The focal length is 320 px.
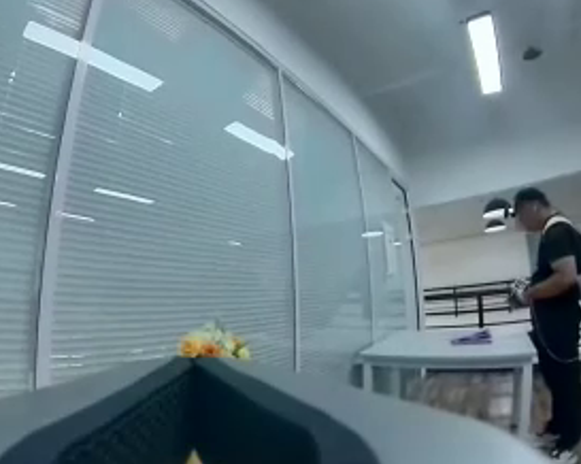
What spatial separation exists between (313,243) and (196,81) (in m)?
0.975

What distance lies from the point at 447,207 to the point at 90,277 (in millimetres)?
4808

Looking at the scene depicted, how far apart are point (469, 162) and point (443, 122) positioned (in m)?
0.683

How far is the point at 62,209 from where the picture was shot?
641mm

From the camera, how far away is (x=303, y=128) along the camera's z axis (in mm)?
1837

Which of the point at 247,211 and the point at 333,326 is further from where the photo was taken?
the point at 333,326

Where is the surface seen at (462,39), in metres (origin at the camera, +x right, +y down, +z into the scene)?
(2.013, -2.030, 3.206)

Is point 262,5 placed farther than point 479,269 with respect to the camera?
No

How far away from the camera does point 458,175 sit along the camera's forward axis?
13.759 ft

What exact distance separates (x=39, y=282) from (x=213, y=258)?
0.580 meters

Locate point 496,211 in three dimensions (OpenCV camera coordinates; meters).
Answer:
(3.165, -0.258, 4.812)

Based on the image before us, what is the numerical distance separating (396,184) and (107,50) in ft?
11.373

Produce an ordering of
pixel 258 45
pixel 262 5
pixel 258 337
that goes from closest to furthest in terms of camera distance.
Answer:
1. pixel 258 337
2. pixel 258 45
3. pixel 262 5

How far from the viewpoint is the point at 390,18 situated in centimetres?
289.7

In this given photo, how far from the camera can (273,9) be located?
1844mm

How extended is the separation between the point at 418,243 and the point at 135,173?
3769mm

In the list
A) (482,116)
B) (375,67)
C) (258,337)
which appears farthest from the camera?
(482,116)

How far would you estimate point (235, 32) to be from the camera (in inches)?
54.74

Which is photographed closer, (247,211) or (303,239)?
(247,211)

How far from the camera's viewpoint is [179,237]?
959 mm

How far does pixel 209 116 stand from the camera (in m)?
1.170

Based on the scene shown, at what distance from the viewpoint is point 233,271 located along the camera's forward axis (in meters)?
1.146

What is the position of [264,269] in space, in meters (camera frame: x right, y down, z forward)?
(-0.100, 0.151, 1.309)
